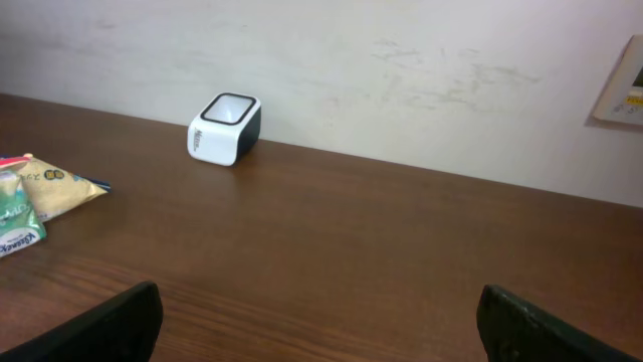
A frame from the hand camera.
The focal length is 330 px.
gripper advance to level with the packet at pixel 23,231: 20 centimetres.
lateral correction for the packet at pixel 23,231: Left.
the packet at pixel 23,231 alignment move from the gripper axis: 30 centimetres left, 11 centimetres down.
